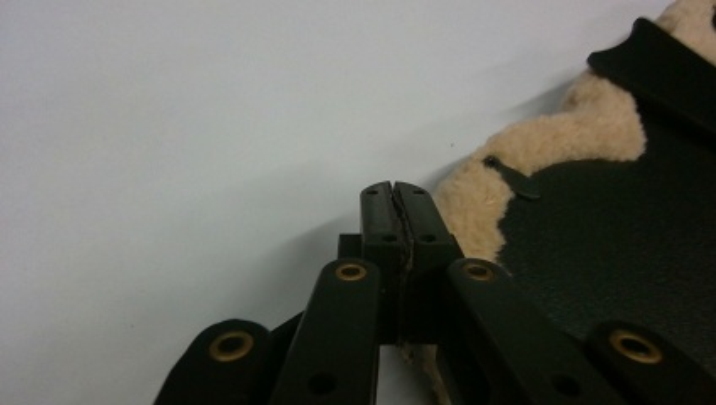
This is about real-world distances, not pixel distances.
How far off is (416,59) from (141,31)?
0.145 metres

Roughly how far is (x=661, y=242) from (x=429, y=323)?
10.0 centimetres

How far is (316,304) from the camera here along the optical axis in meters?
0.063

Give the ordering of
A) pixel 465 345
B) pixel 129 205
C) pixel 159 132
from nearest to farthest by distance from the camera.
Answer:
pixel 465 345, pixel 129 205, pixel 159 132

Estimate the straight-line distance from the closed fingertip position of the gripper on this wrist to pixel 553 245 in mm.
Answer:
54

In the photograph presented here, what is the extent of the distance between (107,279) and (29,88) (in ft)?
0.362

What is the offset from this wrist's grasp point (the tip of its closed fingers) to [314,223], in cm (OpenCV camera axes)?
(-2.5, 0.0, 2.0)

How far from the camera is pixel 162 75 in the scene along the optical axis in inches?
6.83

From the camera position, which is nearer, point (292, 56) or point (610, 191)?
point (610, 191)

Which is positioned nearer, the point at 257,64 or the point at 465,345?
the point at 465,345

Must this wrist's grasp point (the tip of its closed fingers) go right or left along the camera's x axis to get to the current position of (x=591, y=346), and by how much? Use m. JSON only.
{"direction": "right", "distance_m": 0.027}

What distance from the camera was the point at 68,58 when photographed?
176mm

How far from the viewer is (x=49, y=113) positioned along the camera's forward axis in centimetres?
15.5

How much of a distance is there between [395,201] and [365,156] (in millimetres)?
58

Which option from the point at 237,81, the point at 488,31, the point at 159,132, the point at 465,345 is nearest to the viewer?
the point at 465,345

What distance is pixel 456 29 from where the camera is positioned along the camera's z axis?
0.687 feet

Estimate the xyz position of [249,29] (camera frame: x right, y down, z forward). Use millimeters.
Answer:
(-59, -94, 197)

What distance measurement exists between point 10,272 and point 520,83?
223 mm

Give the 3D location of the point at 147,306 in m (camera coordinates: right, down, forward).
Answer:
(-0.066, 0.032, 0.114)

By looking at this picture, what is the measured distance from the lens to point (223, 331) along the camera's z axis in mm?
60

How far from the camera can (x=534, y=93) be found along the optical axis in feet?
0.599

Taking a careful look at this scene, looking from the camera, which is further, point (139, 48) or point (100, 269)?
point (139, 48)

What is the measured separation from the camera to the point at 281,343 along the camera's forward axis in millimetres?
64

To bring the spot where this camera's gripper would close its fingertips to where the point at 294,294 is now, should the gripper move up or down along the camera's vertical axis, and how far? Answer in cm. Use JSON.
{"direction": "down", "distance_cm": 2.2}

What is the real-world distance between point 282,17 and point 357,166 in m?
0.113

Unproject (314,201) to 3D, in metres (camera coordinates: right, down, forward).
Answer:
(-0.016, 0.000, 0.139)

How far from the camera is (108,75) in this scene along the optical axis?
0.561 ft
